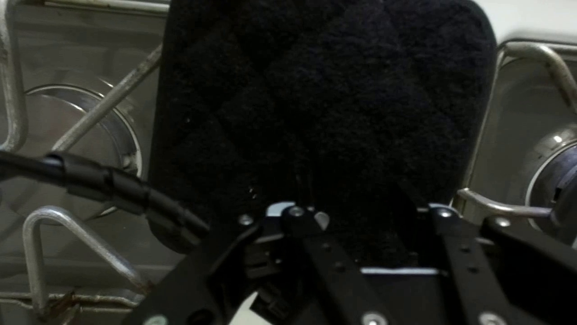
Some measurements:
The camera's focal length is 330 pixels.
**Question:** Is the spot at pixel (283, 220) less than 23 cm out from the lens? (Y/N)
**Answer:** Y

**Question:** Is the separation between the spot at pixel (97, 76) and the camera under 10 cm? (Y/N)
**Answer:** N

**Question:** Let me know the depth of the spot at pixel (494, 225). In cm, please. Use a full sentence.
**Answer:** The range from the camera to the spot at pixel (494, 225) is 11.6 cm.

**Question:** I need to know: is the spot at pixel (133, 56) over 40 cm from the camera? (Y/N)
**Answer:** N

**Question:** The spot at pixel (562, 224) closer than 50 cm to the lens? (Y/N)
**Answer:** Y

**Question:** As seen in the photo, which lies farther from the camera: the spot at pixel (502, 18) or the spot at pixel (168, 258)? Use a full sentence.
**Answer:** Of the spot at pixel (502, 18) and the spot at pixel (168, 258), the camera is farther from the spot at pixel (168, 258).

